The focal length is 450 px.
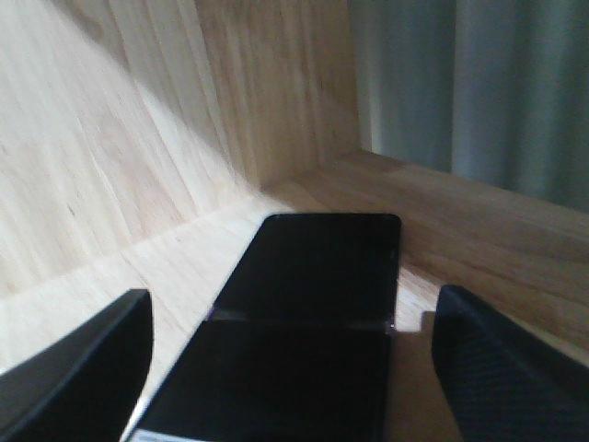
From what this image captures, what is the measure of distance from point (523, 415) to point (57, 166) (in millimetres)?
227

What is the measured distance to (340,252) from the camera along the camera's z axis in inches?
8.92

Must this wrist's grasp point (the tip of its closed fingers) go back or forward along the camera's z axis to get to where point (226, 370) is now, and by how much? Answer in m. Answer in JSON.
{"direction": "forward", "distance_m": 0.048}

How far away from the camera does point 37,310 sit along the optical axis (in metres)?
0.228

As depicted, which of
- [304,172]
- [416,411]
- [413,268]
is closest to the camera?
[416,411]

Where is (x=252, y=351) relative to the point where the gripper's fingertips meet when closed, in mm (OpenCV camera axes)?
(-17, 26, 55)

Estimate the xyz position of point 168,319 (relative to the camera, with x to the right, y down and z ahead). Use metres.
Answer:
(-0.058, 0.052, 0.210)

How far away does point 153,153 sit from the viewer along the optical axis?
25.8cm

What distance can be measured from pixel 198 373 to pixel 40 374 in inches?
3.94

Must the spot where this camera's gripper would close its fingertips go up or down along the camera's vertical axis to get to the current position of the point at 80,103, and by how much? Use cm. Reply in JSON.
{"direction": "up", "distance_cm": 8.2}

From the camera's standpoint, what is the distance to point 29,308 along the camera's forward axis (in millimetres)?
231

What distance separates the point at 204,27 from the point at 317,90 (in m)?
0.092

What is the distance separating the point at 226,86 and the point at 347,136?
0.111 meters

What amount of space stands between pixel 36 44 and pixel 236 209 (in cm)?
14.1

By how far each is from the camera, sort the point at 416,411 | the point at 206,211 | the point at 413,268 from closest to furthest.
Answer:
the point at 416,411
the point at 413,268
the point at 206,211

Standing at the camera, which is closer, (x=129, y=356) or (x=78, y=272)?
(x=129, y=356)

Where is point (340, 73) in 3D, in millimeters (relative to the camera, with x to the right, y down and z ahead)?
(32, -96, 326)

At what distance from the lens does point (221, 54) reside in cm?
26.7

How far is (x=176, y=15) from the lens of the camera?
24.5 centimetres

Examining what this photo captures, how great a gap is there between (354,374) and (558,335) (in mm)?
77

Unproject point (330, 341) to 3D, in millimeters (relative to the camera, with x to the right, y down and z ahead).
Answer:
(14, 52, 175)

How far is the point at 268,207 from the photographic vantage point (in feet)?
0.962

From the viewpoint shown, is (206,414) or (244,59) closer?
(206,414)

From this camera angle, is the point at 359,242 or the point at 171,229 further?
the point at 171,229

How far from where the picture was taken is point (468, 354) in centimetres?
10.1

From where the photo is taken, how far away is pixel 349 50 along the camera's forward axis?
324 millimetres

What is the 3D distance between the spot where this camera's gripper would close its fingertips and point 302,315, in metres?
0.071
